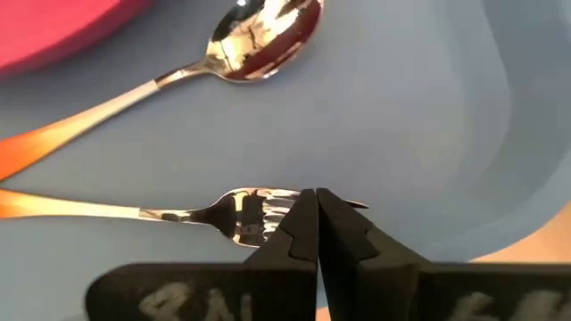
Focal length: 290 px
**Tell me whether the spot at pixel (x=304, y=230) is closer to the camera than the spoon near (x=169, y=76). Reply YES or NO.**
YES

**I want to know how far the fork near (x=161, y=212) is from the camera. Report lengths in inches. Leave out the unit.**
4.9

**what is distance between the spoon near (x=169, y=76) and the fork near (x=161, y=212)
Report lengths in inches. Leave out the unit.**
2.3

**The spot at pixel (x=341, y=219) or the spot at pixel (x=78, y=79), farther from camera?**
spot at pixel (x=78, y=79)

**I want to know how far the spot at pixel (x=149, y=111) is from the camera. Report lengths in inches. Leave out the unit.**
5.0

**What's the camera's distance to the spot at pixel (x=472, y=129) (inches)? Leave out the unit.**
5.0

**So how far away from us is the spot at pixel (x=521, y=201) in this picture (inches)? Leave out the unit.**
4.6

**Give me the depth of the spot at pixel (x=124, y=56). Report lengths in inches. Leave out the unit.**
5.1

